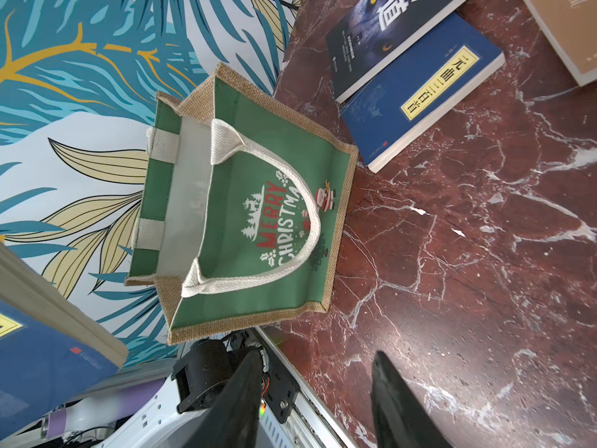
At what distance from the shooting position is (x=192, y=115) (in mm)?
308

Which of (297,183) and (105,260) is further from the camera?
(105,260)

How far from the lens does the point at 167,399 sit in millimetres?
396

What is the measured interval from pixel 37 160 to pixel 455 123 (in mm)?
643

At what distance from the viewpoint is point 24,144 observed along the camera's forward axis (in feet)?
1.410

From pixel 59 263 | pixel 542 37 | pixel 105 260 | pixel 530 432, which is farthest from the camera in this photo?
pixel 105 260

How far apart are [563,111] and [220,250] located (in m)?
0.364

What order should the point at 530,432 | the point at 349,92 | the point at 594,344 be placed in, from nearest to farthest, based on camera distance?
the point at 594,344, the point at 530,432, the point at 349,92

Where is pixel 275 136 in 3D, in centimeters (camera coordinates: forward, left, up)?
(29.9, 2.6, 9.6)

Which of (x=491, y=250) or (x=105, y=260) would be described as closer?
(x=491, y=250)

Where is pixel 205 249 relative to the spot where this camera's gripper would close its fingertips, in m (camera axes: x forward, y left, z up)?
(0.153, 0.095, 0.026)

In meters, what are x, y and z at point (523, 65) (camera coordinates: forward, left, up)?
(0.254, -0.244, 0.160)

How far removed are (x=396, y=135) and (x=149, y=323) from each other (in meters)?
0.706

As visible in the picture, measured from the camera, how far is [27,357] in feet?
0.667

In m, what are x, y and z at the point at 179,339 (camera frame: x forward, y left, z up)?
(0.248, 0.112, -0.102)

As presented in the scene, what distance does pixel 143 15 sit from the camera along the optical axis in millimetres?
461

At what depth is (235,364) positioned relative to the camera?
0.423 metres

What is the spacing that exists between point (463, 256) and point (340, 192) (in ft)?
0.617

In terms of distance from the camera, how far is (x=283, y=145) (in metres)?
0.308

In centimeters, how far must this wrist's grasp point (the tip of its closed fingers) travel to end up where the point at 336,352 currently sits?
31.9

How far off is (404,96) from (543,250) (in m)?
0.235

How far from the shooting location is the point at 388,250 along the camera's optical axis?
339 mm

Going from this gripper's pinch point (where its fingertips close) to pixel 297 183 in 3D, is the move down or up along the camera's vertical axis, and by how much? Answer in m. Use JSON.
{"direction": "up", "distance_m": 0.092}

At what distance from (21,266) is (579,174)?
1.536 ft

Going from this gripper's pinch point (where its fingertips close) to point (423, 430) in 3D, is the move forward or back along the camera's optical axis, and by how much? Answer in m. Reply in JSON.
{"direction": "back", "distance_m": 0.036}

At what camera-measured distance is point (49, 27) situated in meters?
0.402
